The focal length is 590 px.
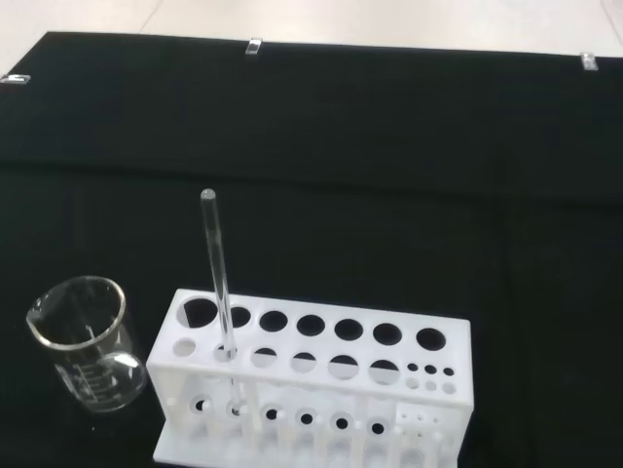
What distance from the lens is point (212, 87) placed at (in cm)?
84.3

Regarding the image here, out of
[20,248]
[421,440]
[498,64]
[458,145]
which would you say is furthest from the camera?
[498,64]

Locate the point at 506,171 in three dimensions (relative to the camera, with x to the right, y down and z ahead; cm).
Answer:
(22.6, -7.4, 70.0)

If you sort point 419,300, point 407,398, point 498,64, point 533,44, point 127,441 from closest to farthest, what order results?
point 407,398 → point 127,441 → point 419,300 → point 498,64 → point 533,44

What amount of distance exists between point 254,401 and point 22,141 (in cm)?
51.5

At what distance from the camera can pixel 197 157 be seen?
28.72 inches

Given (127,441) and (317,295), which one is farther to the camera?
(317,295)

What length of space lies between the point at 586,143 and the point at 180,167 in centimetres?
49.5

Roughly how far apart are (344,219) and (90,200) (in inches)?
11.33

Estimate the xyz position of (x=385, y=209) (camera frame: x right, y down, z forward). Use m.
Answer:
(0.080, -0.028, 0.657)

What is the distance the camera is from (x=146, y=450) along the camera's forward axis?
0.467m

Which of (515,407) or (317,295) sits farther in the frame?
(317,295)

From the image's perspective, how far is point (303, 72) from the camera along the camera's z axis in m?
0.866

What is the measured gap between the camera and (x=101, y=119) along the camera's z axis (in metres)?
0.788

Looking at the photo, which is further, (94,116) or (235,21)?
(235,21)

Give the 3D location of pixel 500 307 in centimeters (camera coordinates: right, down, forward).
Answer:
(17.5, 6.9, 56.0)

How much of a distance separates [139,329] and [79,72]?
1.618 feet

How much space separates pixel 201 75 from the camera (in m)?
0.864

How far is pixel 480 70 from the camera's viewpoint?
860 mm

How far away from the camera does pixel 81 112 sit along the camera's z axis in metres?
0.800

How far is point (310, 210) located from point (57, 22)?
8.094 feet

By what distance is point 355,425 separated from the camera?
0.411 meters

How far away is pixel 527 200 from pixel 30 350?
1.722ft
